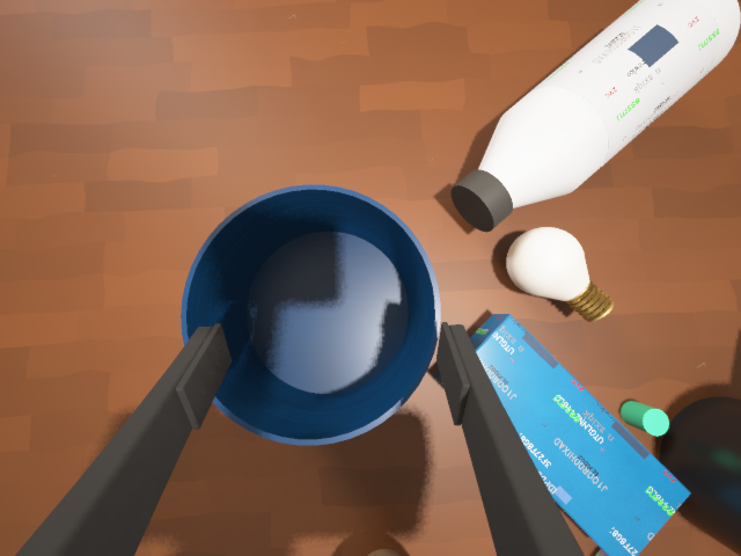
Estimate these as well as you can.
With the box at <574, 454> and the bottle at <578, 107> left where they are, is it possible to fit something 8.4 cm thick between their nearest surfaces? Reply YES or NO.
NO
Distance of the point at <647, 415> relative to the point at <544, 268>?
9.8 cm
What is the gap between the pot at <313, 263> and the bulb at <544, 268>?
5.1 cm
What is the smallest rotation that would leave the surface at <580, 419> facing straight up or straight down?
0 degrees
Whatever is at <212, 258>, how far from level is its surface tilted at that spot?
89 degrees
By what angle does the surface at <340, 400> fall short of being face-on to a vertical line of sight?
79 degrees
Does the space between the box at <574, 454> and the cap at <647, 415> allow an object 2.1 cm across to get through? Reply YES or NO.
NO
